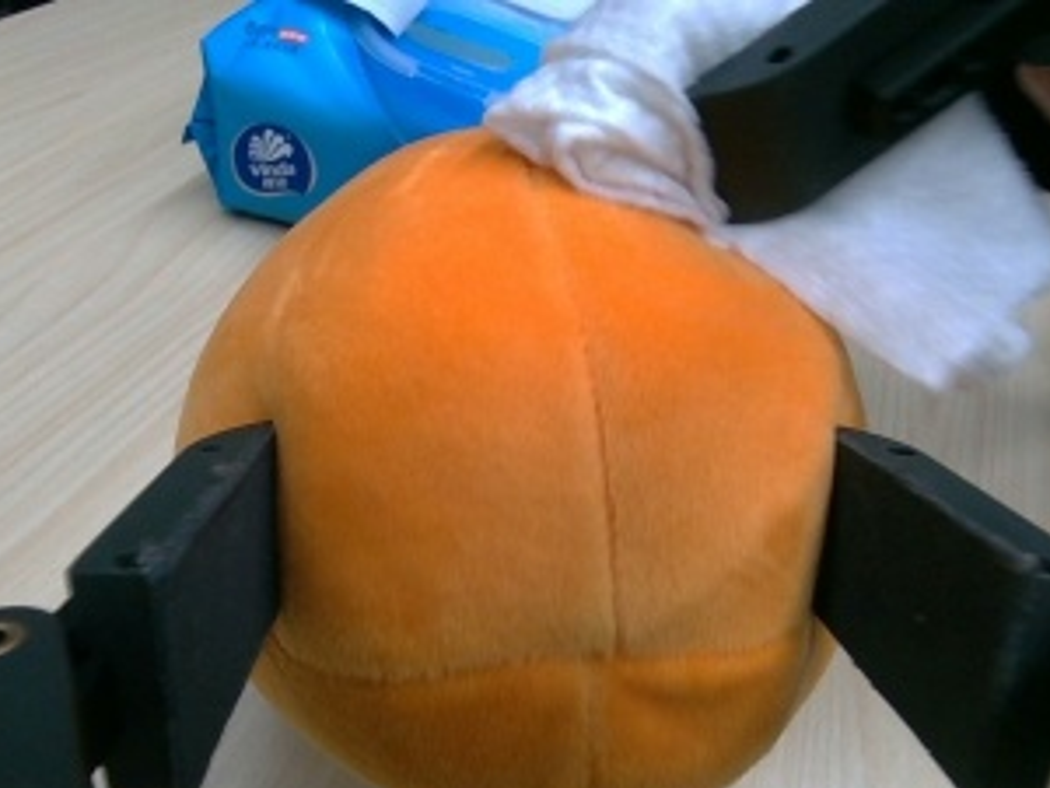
Does nudging the orange plush ball toward the left edge of the picture mean closing in on the blue pack sideways? Format: JSON

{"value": "yes"}

Compared with the orange plush ball, does the blue pack need the focus ring turned more toward infinity? Format: JSON

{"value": "yes"}

After turning the printed photo 360 degrees, which side of the blue pack is the orange plush ball on, left or right? Format: JSON

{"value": "right"}

Would the blue pack need a longer hook than the orange plush ball to pull it in to the camera? Format: JSON

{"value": "yes"}

